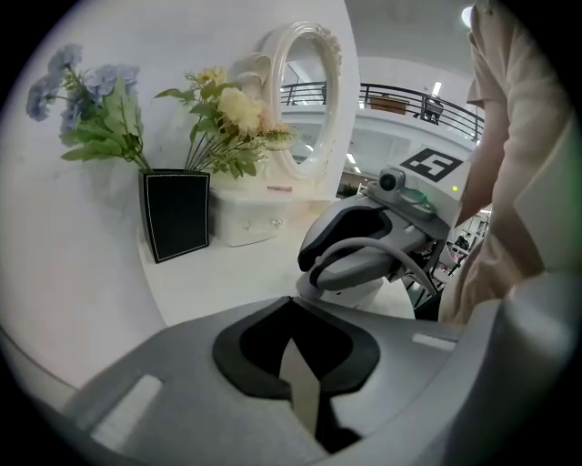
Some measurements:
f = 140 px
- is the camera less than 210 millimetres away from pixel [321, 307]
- Yes
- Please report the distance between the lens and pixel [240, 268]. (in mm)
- Roughly 200 millimetres
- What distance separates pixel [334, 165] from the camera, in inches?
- Roughly 36.0 inches
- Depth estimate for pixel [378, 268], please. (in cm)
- Roughly 9.3 centimetres
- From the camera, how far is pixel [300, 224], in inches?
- Roughly 17.7 inches
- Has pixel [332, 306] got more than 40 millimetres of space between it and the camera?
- Yes
